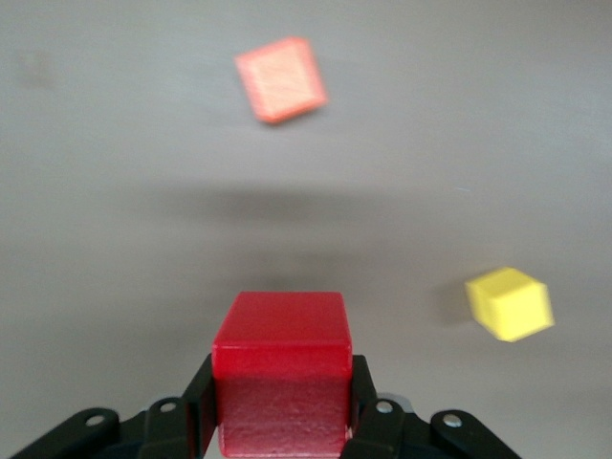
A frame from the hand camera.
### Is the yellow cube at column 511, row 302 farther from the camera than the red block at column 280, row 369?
Yes.

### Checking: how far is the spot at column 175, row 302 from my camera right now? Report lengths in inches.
Roughly 14 inches.

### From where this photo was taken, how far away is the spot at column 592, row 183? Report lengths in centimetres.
Roughly 39 centimetres.

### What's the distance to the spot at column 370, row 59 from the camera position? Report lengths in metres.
Roughly 0.33 metres.

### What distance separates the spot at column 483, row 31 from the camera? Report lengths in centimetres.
Roughly 34 centimetres.

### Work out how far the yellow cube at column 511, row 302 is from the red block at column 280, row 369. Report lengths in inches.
Roughly 12 inches.

